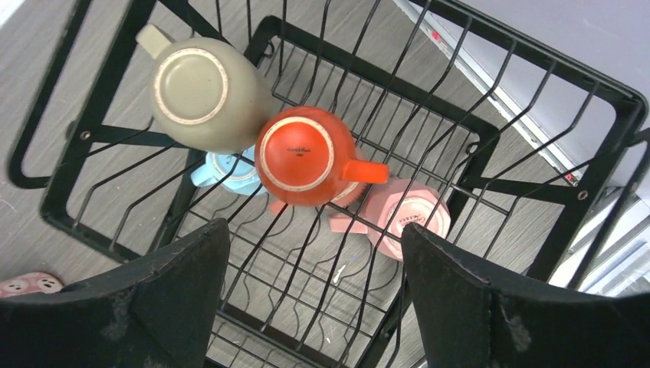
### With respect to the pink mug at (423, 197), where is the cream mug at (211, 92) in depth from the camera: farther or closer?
Closer

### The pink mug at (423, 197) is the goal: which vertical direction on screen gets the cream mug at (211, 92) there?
Down

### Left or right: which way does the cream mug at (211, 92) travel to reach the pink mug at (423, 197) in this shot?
Right

